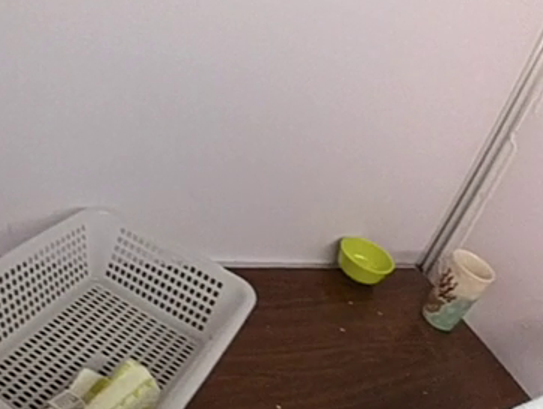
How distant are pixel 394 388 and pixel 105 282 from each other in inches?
18.09

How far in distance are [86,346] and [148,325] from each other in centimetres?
9.9

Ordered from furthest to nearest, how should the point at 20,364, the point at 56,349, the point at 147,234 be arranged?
1. the point at 147,234
2. the point at 56,349
3. the point at 20,364

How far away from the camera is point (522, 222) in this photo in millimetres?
942

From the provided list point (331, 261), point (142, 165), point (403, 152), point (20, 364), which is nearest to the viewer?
point (20, 364)

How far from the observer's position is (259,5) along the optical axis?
0.652 metres

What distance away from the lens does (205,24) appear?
63.8 cm

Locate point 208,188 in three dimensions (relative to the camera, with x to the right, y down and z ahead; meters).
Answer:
(-0.098, -0.026, 0.780)

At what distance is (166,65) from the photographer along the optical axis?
2.119 feet

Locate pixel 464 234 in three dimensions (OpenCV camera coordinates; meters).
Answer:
(0.432, 0.063, 1.072)

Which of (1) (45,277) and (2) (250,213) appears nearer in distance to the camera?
(1) (45,277)

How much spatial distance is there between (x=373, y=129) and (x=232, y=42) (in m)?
0.310

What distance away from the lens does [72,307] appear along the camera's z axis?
630mm

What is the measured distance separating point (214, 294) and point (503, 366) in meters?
0.598

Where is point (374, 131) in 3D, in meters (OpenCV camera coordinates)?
(0.179, -0.129, 0.861)

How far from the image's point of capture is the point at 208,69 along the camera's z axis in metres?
0.676

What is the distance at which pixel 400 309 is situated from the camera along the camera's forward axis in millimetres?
918

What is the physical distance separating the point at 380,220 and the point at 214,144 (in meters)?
0.412

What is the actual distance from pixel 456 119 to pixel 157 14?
607mm

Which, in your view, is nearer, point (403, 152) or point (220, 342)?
point (220, 342)

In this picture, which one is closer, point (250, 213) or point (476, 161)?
point (250, 213)

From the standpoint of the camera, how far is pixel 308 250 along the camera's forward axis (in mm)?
953

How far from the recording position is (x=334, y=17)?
707 millimetres
